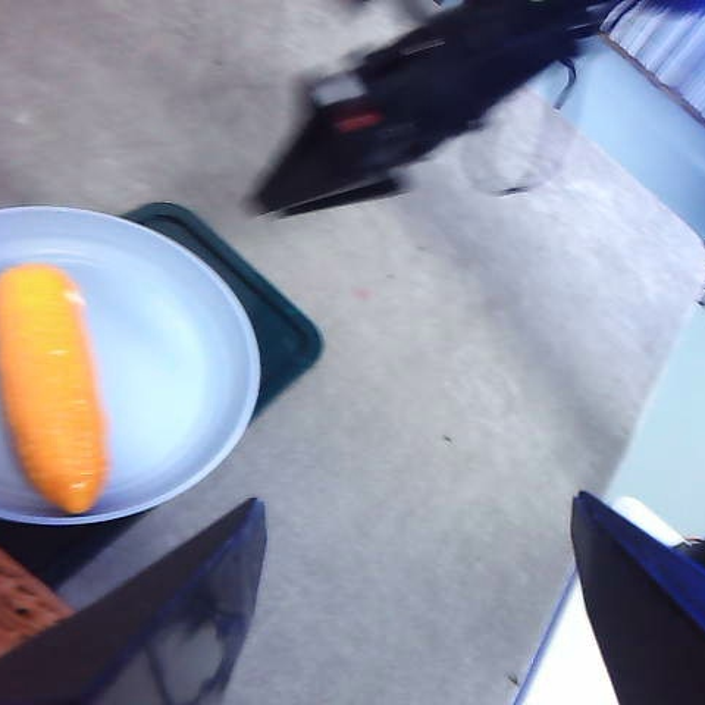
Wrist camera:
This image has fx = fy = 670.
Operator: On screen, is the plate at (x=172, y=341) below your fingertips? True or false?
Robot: false
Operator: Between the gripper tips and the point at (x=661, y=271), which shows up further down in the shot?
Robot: the gripper tips
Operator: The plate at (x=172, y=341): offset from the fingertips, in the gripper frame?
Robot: 16.4cm to the left, 7.6cm down, 30.9cm forward
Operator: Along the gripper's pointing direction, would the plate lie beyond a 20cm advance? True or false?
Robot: true
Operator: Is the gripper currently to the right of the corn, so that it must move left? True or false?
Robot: true
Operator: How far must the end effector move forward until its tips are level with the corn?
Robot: 21.1cm
